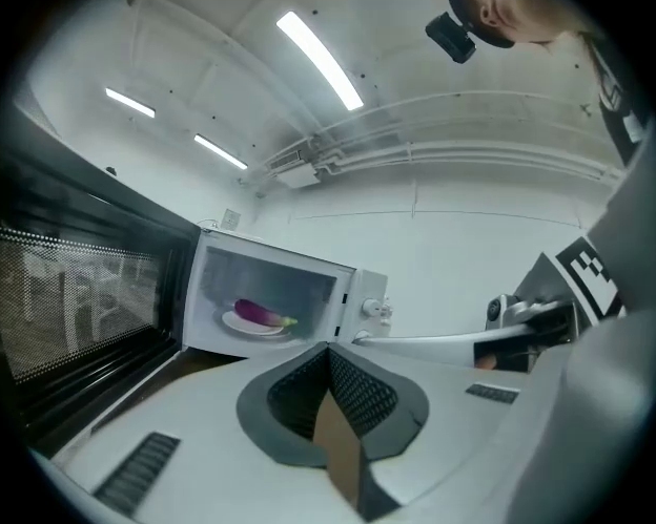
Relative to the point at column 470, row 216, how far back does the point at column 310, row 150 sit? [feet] Roughly 3.4 ft farther from the camera.
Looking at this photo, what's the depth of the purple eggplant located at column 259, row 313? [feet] It's about 1.2 ft away.
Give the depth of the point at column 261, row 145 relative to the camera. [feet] Estimated at 9.3 ft.
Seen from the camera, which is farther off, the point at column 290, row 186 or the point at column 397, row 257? The point at column 290, row 186, I'd say.
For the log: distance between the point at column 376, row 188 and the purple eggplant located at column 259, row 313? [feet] My estimate is 8.8 ft.
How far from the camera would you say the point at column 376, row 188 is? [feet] Its depth is about 8.0 ft.
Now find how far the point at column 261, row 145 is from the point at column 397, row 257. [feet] Approximately 11.6 ft.
